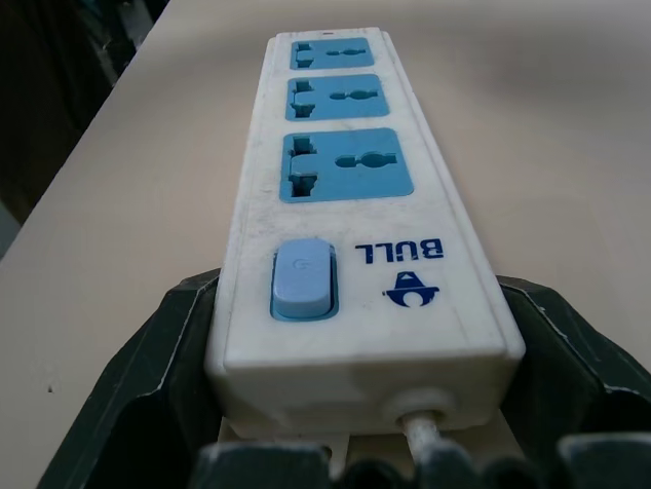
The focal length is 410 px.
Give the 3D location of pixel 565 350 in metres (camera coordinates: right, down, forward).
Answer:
(0.037, 0.016, 0.063)

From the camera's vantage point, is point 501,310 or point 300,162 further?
point 300,162

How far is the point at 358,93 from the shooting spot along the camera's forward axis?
134mm

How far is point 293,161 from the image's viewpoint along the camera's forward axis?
10.5cm

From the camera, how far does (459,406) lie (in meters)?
0.074

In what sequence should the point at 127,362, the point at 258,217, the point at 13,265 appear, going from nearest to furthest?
the point at 127,362 < the point at 258,217 < the point at 13,265

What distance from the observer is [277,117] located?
4.89 inches

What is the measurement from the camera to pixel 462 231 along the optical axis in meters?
0.084

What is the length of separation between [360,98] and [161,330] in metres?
0.101

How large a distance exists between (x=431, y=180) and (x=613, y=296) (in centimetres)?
6.8

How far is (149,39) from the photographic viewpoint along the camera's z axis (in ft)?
0.920

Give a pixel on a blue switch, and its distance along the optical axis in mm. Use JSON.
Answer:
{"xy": [301, 277], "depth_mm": 72}

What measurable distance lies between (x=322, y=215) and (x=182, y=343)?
40 mm

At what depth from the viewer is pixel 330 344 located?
0.067 meters

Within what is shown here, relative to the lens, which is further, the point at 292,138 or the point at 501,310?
the point at 292,138

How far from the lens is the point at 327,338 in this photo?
6.8 centimetres

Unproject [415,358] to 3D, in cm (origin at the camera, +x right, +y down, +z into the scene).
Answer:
(1.4, 1.8, 6.5)
